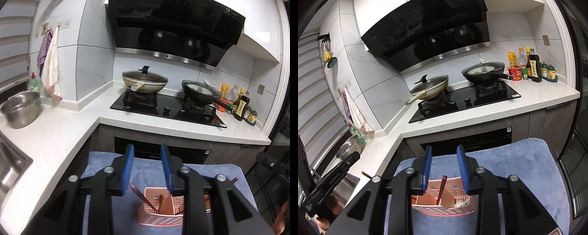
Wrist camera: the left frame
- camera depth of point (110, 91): 95.1 cm.
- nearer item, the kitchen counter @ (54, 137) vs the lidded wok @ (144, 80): The kitchen counter.
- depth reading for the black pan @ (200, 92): 69.6 cm.
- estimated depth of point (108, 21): 63.6 cm.
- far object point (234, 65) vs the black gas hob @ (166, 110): Point (234, 65).
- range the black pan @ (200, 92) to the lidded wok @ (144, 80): 35.2 cm.
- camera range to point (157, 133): 60.1 cm.
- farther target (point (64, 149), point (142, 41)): Point (142, 41).
